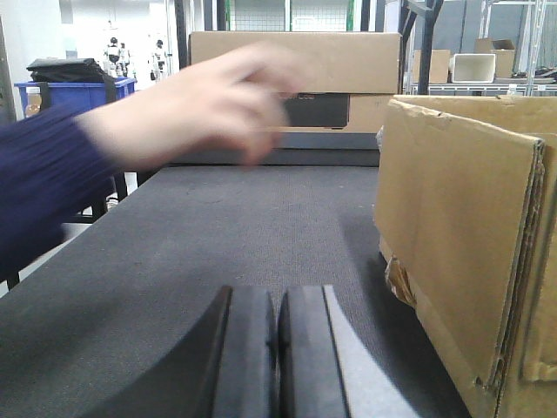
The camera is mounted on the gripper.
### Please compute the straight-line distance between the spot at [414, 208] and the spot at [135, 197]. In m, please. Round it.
approximately 0.54 m

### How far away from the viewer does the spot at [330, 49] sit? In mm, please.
approximately 927 mm

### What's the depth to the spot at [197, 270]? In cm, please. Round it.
approximately 50 cm

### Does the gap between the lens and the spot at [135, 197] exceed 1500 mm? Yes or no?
no

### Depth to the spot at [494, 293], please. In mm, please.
approximately 252 mm

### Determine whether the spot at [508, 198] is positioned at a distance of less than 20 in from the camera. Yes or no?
yes

